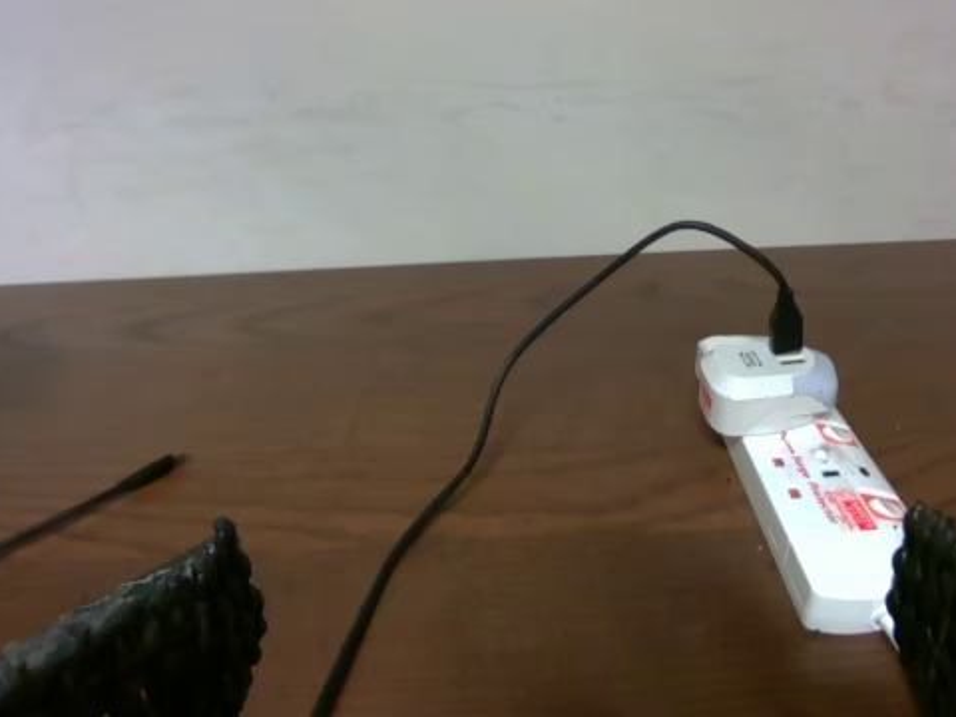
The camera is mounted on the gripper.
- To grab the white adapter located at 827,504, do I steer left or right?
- Right
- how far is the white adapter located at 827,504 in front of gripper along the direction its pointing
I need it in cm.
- Around 17.0 cm
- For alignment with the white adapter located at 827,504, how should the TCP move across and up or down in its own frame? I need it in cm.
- Right by 12.1 cm, then down by 11.4 cm
